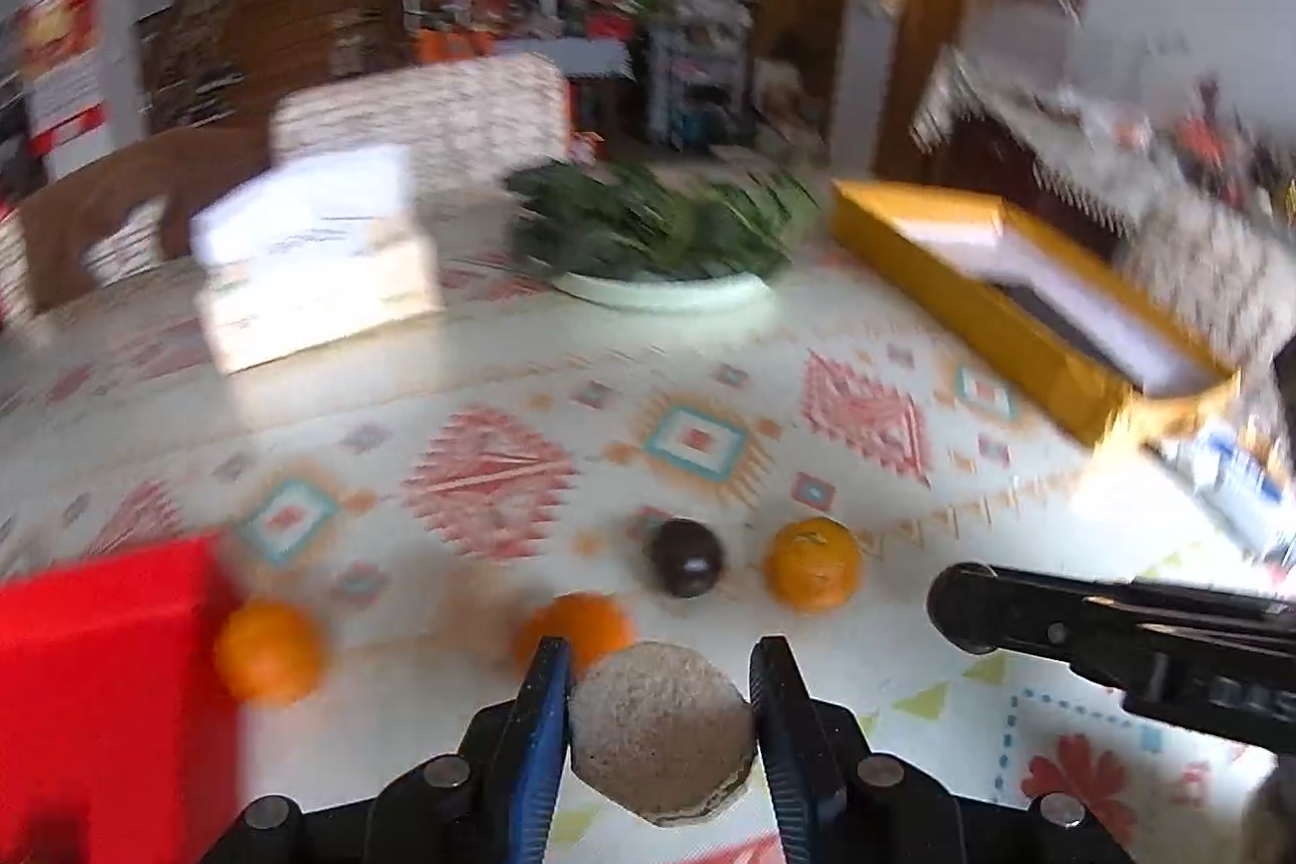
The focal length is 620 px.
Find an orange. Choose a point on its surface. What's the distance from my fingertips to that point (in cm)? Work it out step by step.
Where the fingertips would meet: pixel (663, 653), depth ≈ 13.1 cm
Orange: pixel (813, 561), depth ≈ 19.4 cm
Forward = object depth − fingertip depth = 19.4 − 13.1 = 6.3 cm
Right of the fingertips ≈ 4.8 cm
Down from the fingertips ≈ -1.3 cm
Distance = √(forward² + right² + down²) = √(6.3² + 4.8² + (-1.3)²) = 8.0 cm
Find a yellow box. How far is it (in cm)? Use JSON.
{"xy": [1090, 395], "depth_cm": 28.1}
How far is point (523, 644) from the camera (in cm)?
17.3
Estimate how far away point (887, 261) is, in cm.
42.2
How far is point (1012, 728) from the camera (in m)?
0.178
